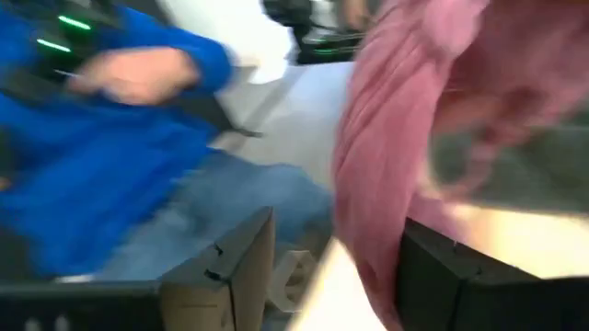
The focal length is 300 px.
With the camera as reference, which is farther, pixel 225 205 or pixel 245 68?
pixel 245 68

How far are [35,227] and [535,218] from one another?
0.711 m

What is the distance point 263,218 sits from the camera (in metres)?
0.092

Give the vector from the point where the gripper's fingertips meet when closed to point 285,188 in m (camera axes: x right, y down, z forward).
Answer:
(-0.039, 0.024, 0.483)

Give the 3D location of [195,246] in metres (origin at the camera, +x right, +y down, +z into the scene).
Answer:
(-0.186, 0.143, 0.527)

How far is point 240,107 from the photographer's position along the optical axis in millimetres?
2590

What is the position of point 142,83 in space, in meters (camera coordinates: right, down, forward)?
(-0.244, -0.129, 0.455)

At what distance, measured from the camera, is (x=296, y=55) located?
62.0cm

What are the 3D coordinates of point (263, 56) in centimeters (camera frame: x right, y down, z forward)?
(-37.8, -113.9, 306.3)

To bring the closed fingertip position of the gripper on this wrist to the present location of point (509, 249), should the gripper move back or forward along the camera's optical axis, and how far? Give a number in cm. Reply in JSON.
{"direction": "forward", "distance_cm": 13.3}

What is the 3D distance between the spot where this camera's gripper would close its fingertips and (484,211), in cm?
23.0

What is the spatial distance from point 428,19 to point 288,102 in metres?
2.294

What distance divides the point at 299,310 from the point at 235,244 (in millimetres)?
226

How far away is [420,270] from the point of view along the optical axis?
7.3 cm

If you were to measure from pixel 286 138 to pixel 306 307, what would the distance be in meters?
1.760

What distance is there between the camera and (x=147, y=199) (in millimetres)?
561

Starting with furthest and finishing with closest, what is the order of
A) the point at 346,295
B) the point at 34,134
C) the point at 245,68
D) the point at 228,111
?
the point at 245,68
the point at 228,111
the point at 34,134
the point at 346,295

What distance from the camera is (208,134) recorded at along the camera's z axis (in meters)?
0.725

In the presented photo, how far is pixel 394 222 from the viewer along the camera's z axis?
85 millimetres

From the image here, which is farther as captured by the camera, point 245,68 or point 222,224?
point 245,68

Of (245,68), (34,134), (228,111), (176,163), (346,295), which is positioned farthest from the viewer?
(245,68)

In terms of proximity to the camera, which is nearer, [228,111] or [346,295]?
[346,295]

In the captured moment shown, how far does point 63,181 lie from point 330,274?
1.644 feet

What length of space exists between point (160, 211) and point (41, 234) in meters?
0.197

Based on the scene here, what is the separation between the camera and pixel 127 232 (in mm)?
541

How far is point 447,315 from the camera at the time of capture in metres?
0.062

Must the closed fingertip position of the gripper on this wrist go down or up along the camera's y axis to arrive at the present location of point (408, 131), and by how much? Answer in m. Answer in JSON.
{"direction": "up", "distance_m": 0.029}
